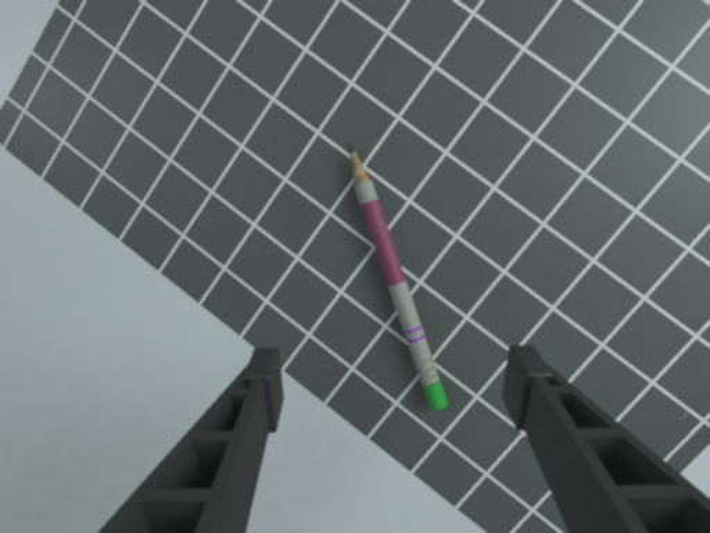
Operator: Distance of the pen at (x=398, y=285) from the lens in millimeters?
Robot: roughly 194 mm
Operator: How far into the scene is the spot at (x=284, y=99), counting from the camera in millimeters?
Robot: roughly 202 mm
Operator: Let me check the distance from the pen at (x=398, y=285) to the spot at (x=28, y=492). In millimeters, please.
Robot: roughly 239 mm
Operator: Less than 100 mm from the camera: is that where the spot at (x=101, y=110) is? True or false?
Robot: false
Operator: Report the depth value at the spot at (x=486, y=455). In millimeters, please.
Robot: roughly 203 mm
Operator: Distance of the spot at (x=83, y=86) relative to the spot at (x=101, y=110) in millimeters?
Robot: roughly 15 mm
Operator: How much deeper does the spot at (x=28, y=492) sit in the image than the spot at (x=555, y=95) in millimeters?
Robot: roughly 59 mm
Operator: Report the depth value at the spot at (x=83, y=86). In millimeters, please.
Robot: roughly 216 mm
